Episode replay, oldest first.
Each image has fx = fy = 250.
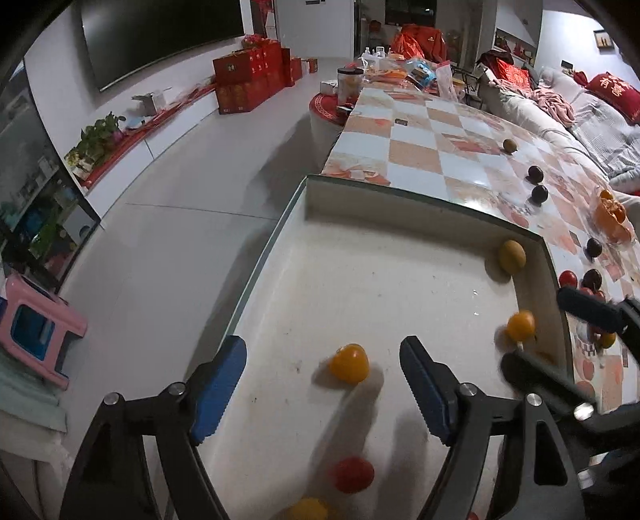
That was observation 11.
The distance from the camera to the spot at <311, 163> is 1216 mm.
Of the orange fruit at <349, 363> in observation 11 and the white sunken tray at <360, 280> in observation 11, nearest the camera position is the orange fruit.
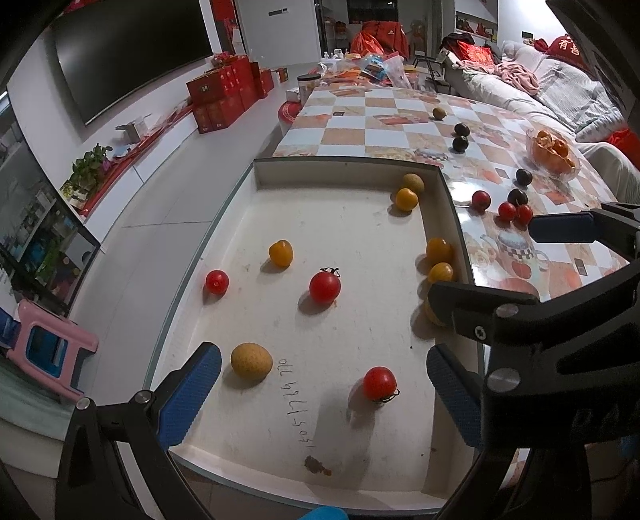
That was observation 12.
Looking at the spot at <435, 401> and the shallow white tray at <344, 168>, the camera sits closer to the spot at <435, 401>.
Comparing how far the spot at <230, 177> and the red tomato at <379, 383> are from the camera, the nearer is the red tomato at <379, 383>.
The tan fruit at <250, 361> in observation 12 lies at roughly 136 mm from the camera.
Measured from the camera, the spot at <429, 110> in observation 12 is 414 mm away.
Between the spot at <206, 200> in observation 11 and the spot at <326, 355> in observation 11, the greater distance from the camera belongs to the spot at <206, 200> in observation 11.
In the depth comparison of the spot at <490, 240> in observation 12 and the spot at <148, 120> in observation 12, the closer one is the spot at <490, 240> in observation 12.
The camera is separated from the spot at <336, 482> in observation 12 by 103 mm.
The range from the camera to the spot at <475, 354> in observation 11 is 127 mm.
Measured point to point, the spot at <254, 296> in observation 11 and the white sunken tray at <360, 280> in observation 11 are 70 mm apart.
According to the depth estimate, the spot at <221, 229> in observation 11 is 968 mm from the camera.
